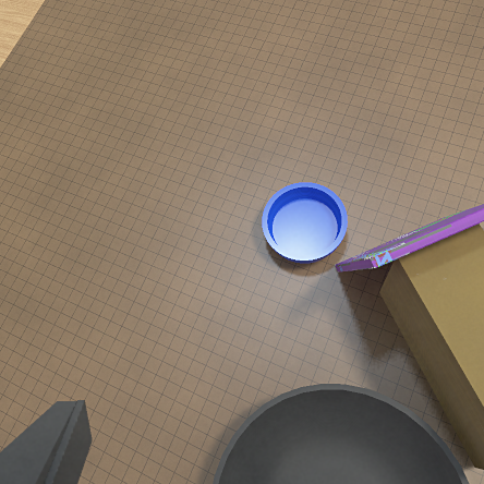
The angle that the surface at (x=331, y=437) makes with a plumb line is 68°.
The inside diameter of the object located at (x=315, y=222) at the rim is 5cm.
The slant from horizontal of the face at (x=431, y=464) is 49°.
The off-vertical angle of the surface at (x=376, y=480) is 90°.
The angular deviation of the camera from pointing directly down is 21°.
